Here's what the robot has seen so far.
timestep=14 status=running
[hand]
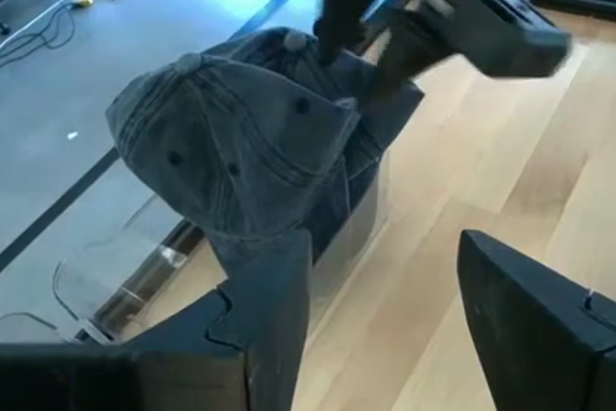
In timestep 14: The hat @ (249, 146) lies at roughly 31 centimeters from the camera.
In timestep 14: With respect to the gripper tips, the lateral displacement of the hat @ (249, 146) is 7 centimeters to the left.
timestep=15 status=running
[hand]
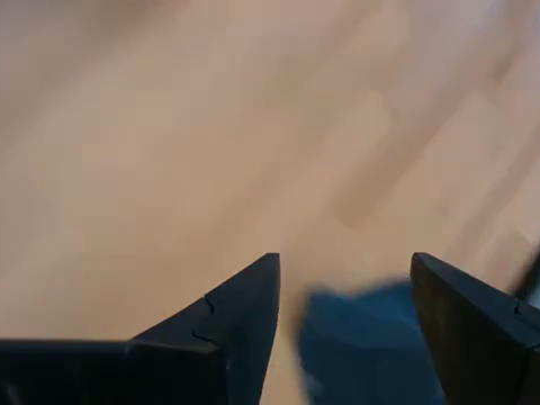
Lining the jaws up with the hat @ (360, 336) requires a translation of 4 centimeters to the right and 16 centimeters down.
